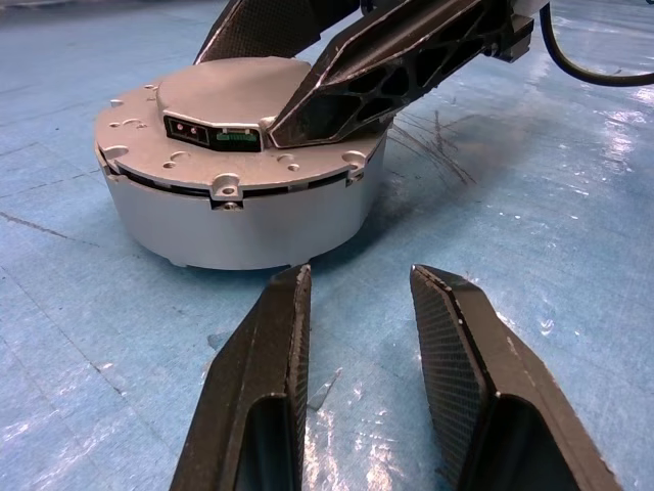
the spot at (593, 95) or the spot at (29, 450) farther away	the spot at (593, 95)
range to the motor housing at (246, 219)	9.9 centimeters
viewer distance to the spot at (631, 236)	14.7 centimeters
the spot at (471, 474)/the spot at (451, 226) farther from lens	the spot at (451, 226)
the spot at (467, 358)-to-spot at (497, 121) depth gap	15.8 centimeters
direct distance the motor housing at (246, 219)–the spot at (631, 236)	14.2 centimeters
